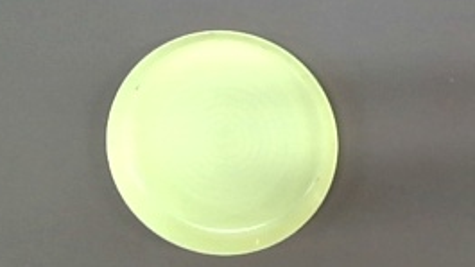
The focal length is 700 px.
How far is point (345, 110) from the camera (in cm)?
56.8
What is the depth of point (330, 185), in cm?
57.8
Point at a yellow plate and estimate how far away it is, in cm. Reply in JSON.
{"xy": [219, 128], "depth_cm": 56.7}
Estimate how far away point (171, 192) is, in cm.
57.5
